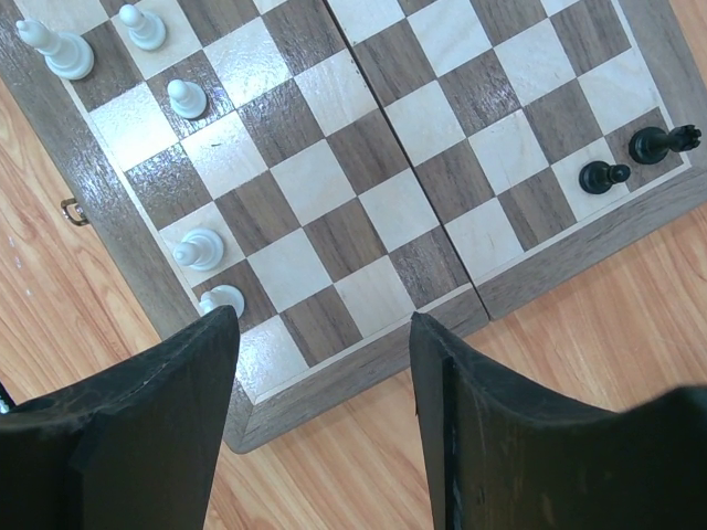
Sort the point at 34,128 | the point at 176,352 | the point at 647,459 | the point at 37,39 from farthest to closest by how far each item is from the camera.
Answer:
the point at 34,128 > the point at 37,39 > the point at 176,352 > the point at 647,459

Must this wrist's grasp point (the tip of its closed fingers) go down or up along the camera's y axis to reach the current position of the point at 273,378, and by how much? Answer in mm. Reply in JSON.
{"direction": "down", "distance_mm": 38}

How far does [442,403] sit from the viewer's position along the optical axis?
3.84 inches

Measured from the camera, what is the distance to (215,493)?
0.850 ft

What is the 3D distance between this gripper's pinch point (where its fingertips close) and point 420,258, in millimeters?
90

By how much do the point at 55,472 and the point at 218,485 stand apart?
0.750 feet

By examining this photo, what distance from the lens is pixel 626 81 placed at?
0.740 feet

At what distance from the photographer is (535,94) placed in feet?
0.731

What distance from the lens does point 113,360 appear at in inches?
9.74

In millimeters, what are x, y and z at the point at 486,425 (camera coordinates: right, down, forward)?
(19, 23, 69)

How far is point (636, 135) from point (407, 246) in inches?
4.76

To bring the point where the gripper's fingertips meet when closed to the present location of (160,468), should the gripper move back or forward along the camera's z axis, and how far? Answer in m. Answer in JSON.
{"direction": "back", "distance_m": 0.063}

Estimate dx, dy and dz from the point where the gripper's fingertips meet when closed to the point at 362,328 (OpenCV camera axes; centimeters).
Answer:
(1.4, 1.3, 8.0)

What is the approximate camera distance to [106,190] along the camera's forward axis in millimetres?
214

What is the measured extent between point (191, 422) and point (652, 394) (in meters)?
0.267

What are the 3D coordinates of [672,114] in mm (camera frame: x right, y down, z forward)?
(153, -72, 229)

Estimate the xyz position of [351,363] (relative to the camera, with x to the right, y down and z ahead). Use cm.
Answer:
(-0.1, 4.8, 23.1)

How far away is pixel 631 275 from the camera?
0.861 ft

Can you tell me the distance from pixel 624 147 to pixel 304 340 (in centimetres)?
17.9

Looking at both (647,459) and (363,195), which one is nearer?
(647,459)

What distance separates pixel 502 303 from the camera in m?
0.232

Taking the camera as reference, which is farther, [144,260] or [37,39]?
[144,260]

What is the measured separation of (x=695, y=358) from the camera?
270 mm

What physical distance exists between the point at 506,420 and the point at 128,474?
2.28 inches

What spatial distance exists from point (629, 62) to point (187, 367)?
23.8cm

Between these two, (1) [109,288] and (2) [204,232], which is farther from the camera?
(1) [109,288]

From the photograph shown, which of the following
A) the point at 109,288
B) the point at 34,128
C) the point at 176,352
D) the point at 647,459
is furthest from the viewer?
the point at 109,288
